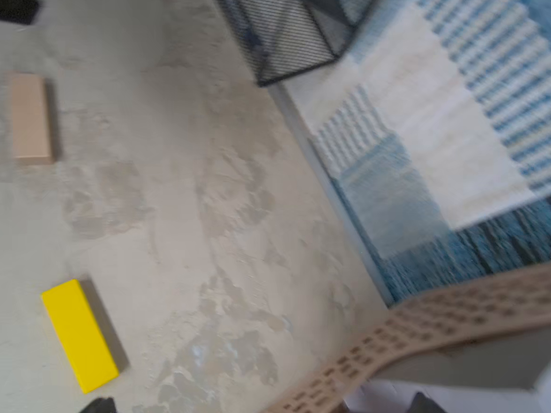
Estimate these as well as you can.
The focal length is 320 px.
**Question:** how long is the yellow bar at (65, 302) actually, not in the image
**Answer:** 0.090m

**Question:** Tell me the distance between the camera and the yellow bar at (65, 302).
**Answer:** 0.280m

